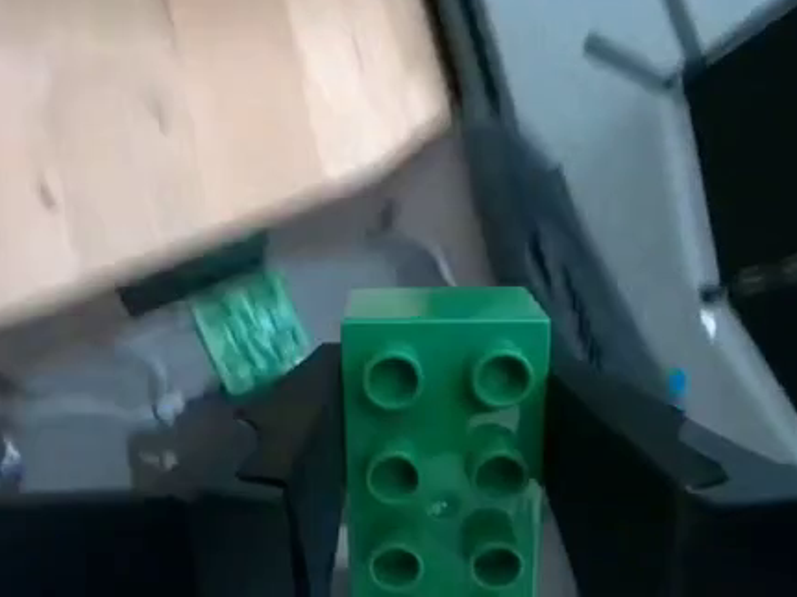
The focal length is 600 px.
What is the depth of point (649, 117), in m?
1.400
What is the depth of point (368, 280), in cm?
24.0
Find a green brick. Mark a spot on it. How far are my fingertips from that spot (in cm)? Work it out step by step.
Where the fingertips would meet: at (442, 368), depth ≈ 10.9 cm
Green brick: at (444, 433), depth ≈ 8.8 cm
Forward = object depth - fingertip depth = 8.8 - 10.9 = -2.1 cm
Right of the fingertips ≈ -0.2 cm
Down from the fingertips ≈ 0.6 cm
Distance = √(forward² + right² + down²) = √((-2.1)² + (-0.2)² + 0.6²) = 2.2 cm
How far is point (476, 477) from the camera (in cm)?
8.7
